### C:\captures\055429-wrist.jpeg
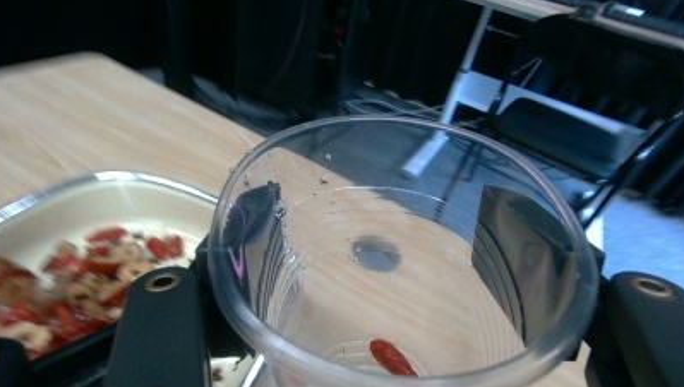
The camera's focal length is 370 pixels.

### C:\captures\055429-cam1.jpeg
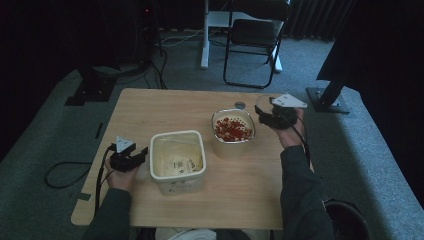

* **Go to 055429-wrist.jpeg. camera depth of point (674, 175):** 1.64 m
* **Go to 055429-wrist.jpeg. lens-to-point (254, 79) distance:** 1.52 m
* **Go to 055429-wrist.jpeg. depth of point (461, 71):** 1.59 m
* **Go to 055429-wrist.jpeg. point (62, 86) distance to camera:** 0.50 m
